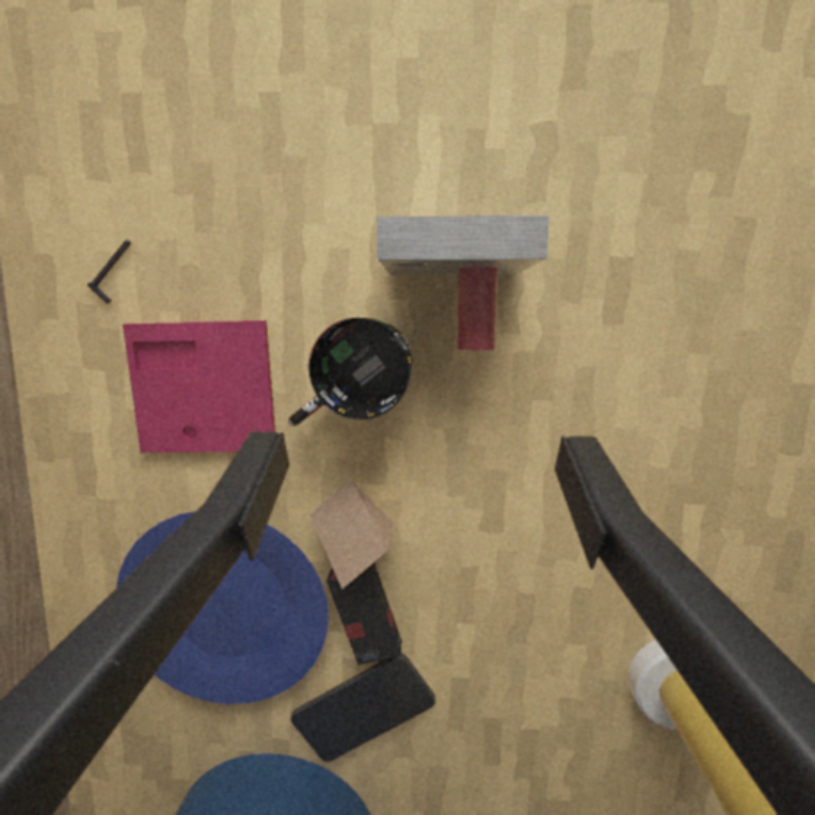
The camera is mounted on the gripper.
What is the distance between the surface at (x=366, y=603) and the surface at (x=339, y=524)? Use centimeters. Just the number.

8.1

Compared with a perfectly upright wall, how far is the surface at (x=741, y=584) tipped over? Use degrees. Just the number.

90

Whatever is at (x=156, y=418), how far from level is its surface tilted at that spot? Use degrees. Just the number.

0

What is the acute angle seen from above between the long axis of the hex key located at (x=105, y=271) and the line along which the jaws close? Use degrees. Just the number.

46

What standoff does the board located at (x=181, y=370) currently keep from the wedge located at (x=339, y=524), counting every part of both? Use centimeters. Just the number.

6.7

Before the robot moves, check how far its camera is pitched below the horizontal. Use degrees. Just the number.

79

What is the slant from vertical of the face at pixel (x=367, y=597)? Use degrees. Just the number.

90

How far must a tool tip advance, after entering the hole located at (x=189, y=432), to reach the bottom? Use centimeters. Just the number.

0.5

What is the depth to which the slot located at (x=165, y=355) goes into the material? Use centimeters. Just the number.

0.6

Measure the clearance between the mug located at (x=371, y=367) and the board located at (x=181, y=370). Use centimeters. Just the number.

3.2

